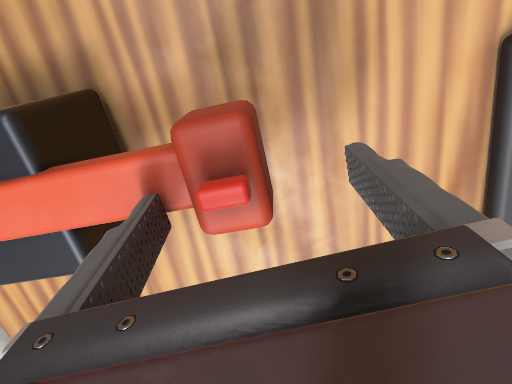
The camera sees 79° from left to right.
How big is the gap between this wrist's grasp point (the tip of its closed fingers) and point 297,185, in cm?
12.2

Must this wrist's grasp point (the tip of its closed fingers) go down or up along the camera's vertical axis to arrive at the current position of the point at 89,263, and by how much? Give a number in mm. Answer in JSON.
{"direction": "down", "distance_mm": 31}

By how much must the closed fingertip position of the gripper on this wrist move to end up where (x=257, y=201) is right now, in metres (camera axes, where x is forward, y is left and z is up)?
(-0.014, -0.002, -0.008)

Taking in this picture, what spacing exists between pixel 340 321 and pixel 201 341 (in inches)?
1.05

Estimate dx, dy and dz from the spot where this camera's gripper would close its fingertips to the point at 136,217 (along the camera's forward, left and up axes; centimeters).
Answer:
(-2.7, 5.9, -1.5)

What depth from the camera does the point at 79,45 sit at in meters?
0.257

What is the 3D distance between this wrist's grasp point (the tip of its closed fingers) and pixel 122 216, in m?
0.084

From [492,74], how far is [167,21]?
26.2cm

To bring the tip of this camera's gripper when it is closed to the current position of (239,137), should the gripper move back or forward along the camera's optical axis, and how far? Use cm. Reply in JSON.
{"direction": "back", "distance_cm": 2.9}

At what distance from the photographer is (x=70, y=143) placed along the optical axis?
22.1cm

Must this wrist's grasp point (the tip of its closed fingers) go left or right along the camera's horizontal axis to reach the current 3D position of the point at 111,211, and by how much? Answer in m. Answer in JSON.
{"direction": "left", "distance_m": 0.088}

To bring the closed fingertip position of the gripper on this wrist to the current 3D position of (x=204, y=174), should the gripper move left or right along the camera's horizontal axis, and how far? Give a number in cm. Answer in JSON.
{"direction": "left", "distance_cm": 2.6}

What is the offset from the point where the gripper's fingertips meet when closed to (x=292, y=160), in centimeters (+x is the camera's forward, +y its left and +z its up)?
(10.4, -3.5, 2.7)

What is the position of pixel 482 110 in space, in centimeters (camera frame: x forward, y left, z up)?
(26.3, -19.0, 6.8)

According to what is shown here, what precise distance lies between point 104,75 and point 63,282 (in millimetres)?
248

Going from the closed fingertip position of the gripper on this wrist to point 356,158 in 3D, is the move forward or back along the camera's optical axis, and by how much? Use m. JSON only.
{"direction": "back", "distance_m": 0.029}

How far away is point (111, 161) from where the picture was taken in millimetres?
182

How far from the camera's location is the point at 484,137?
0.272 metres

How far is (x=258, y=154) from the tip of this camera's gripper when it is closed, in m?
0.027

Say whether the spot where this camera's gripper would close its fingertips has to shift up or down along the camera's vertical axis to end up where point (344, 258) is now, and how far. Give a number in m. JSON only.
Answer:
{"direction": "down", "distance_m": 0.018}
